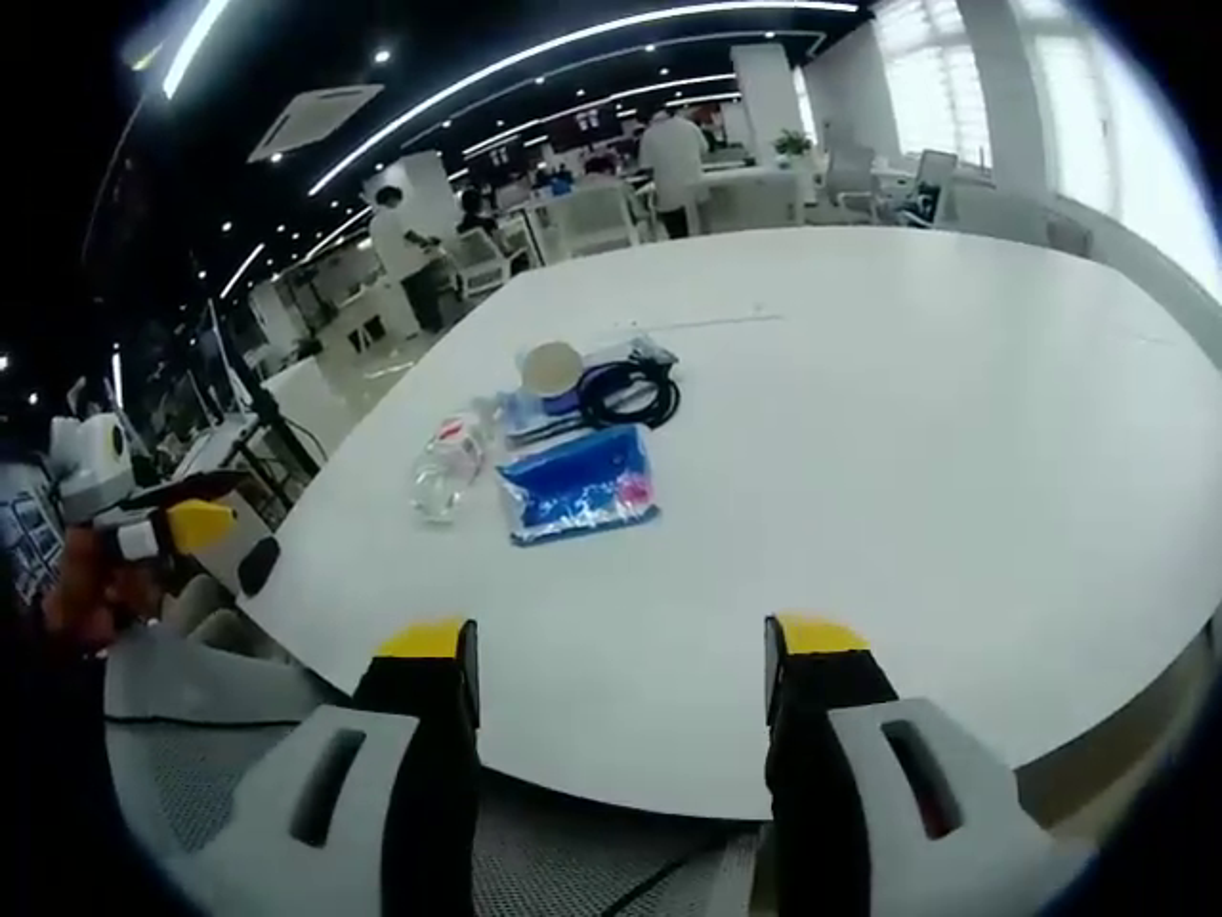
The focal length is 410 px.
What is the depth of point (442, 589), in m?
0.318
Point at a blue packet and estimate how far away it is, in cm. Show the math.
Position in the image: (587, 486)
Endpoints: (511, 498), (649, 471)
Span in the image = sqrt((649 - 511)^2 + (498 - 471)^2) = 141 px
Physical span ≈ 12.3 cm
Distance = focal length * physical span / span in the image = 410 * 12.3 / 141 = 35.8 cm
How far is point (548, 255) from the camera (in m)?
3.452
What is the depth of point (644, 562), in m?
0.291
